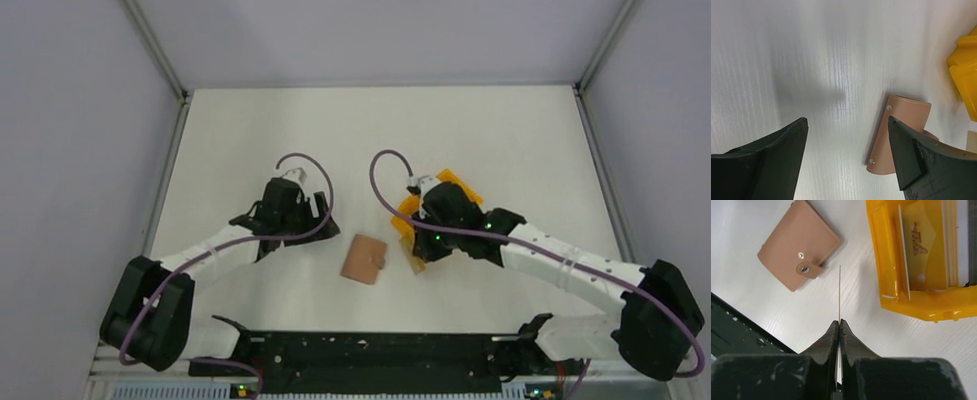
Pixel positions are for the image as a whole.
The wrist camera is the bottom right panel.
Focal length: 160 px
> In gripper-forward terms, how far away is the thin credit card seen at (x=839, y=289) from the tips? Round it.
3 in
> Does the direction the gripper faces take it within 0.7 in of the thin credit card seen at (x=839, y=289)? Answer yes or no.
No
